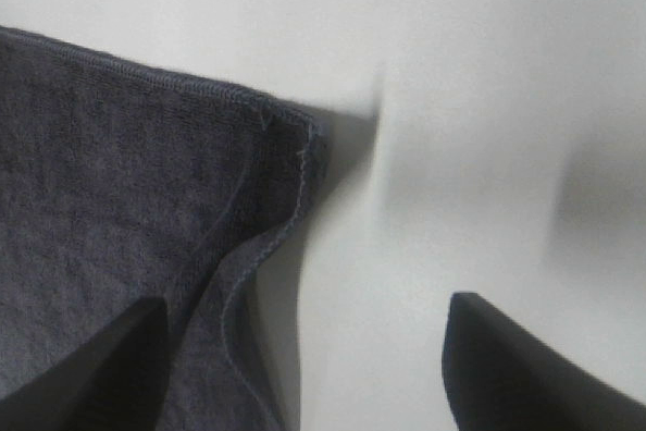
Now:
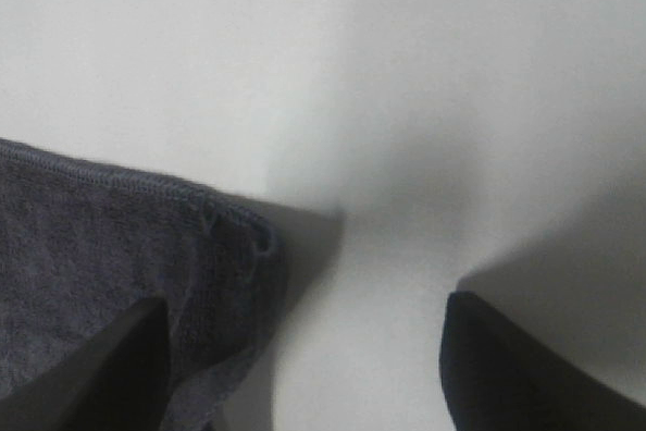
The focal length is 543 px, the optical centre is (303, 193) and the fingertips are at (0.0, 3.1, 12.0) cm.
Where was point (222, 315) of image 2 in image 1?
[267, 201]
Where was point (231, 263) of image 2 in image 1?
[279, 158]
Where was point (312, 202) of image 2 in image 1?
[354, 107]
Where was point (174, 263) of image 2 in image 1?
[230, 158]
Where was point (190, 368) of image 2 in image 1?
[236, 242]
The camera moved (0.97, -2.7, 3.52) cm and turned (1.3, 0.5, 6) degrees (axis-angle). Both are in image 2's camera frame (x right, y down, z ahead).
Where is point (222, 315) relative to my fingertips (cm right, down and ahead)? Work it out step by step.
In image 1: (267, 201)
Lens distortion: small
With the camera's turn undone = (267, 201) rotated by (-1.3, -0.5, -6) degrees = (264, 217)
Disparity in y = 217 − 315 = -98 px
Pixels from centre = 217 − 193 = 24 px
Depth = (focal length × move down − pixels from centre × move ahead) ÷ disparity = (543 × (-2.7) − 24 × 3.52) ÷ (-98) = (-1466.1 − 84.48) ÷ (-98) = -1550.58 ÷ (-98) = 15.8 cm
Right of the camera = (x − centre x) × depth ÷ focal length = (222 − 303) × 15.8 ÷ 543 = -2.4 cm
Down from the camera = (y − centre y) × depth ÷ focal length = (315 − 193) × 15.8 ÷ 543 = 3.5 cm
From the fingertips = (right, down, depth) − fingertips = (-2.4, 3.5, 15.8) − (0.0, 3.1, 12.0) = (-2.4, 0.4, 3.8) cm
Between the fingers? no
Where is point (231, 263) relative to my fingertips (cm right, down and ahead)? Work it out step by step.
In image 1: (279, 158)
Lens distortion: small
With the camera's turn undone = (279, 158) rotated by (-1.3, -0.5, -6) degrees = (271, 173)
Disparity in y = 173 − 263 = -90 px
Pixels from centre = 173 − 193 = -20 px
Depth = (focal length × move down − pixels from centre × move ahead) ÷ disparity = (543 × (-2.7) − (-20) × 3.52) ÷ (-90) = (-1466.1 − (-70.4)) ÷ (-90) = -1395.7 ÷ (-90) = 15.5 cm
Right of the camera = (x − centre x) × depth ÷ focal length = (231 − 303) × 15.5 ÷ 543 = -2.1 cm
Down from the camera = (y − centre y) × depth ÷ focal length = (263 − 193) × 15.5 ÷ 543 = 2.0 cm
From the fingertips = (right, down, depth) − fingertips = (-2.1, 2.0, 15.5) − (0.0, 3.1, 12.0) = (-2.1, -1.1, 3.5) cm
Between the fingers? no
